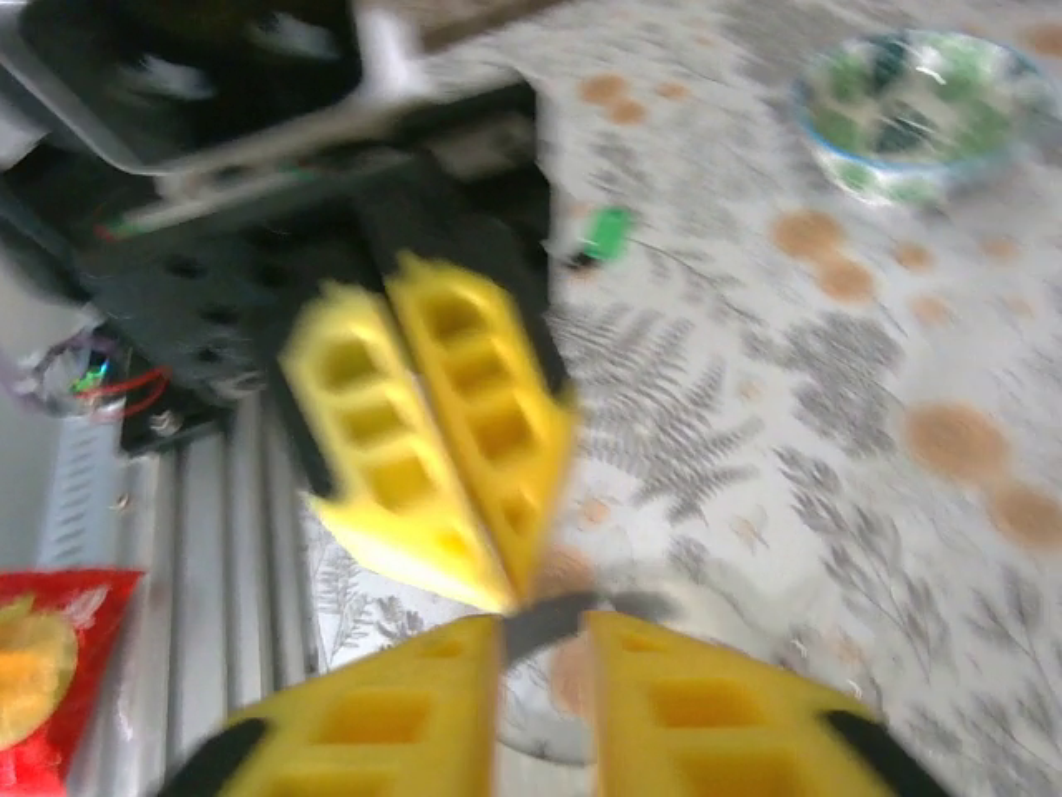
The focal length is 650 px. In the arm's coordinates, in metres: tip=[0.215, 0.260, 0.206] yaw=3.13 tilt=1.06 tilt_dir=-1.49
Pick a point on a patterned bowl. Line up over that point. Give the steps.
Patterned bowl: pixel (913, 117)
Going straight down, the gripper lands at: (625, 774)
Error right in the image ≈ 0.207 m
Error up in the image ≈ 0.335 m
Image right, in the arm's axes = (cos(yaw), sin(yaw)) = (cos(3.13), sin(3.13)) = (-1.000, 0.012)
Image up, in the arm's axes = (-sin(yaw), cos(yaw)) = (-0.012, -1.000)
Move = error right × image right + error up × image up = 0.207 × (-1.000, 0.012) + 0.335 × (-0.012, -1.000) = (-0.211, -0.333) m
New position = tip + move = (0.215, 0.260) + (-0.211, -0.333) = (0.004, -0.073) m
Distance to move = √((-0.211)² + (-0.333)²) = 0.394 m
Lined up before moving (within 0.02 m)? 0.394 ≥ 0.02, so no
